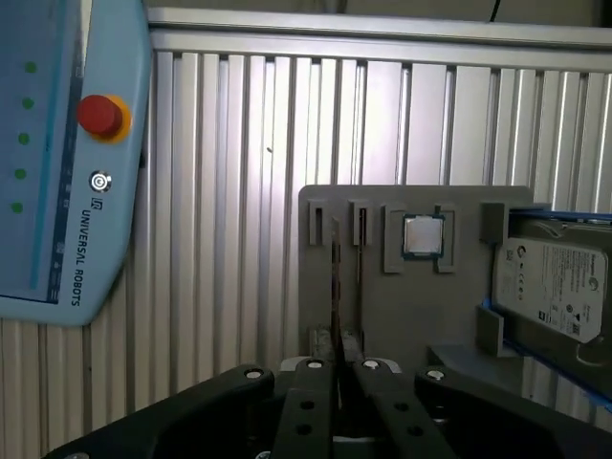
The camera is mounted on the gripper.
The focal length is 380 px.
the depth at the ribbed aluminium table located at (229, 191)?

It's roughly 0.332 m from the lens.

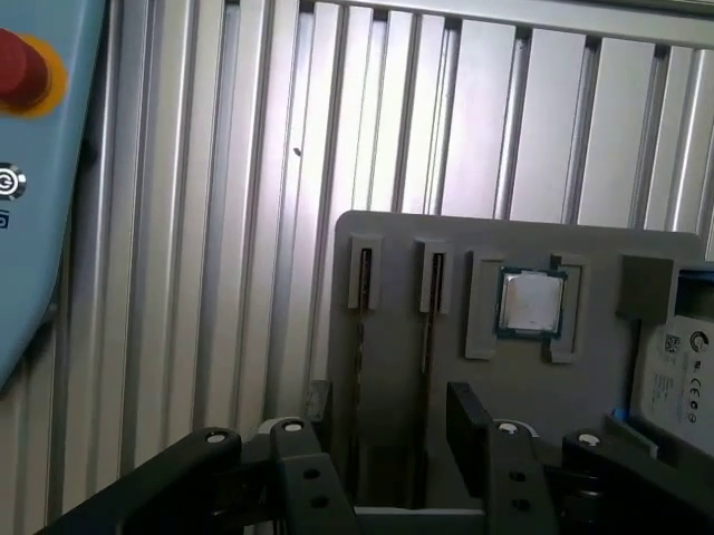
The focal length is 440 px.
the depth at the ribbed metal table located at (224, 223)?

It's roughly 0.243 m from the lens.

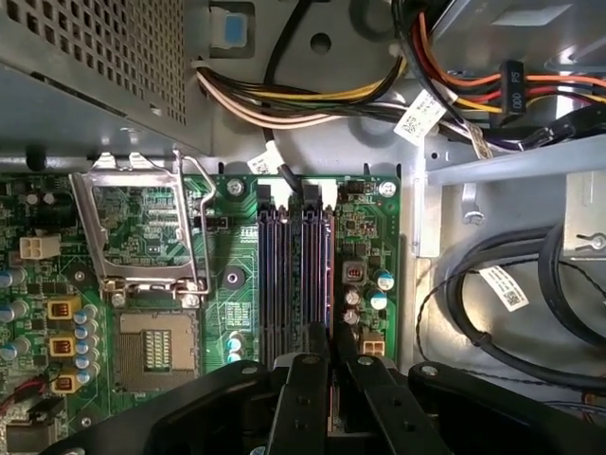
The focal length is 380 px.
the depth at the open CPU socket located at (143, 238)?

It's roughly 0.178 m from the lens.

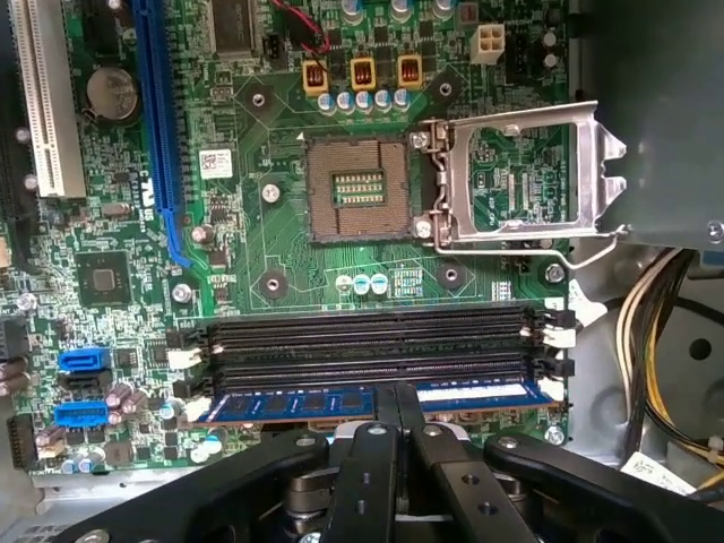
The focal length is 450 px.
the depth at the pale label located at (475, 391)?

It's roughly 0.176 m from the lens.

